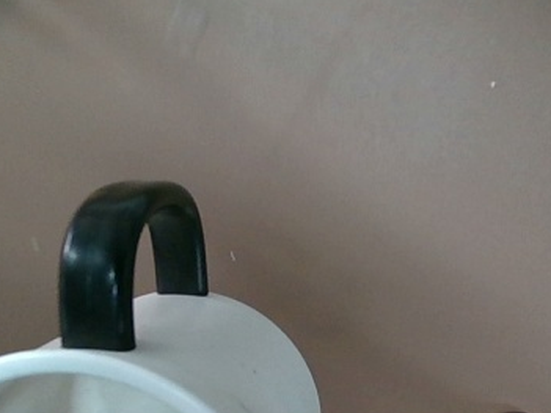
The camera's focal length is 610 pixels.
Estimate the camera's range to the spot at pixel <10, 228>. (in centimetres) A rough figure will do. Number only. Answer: 47
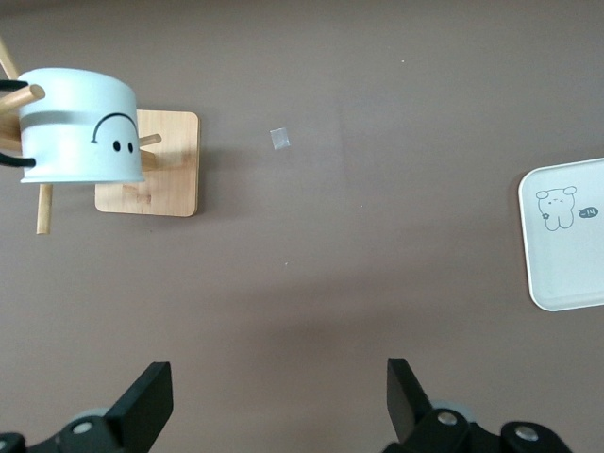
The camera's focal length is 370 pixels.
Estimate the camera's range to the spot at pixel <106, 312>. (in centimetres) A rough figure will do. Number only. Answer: 59
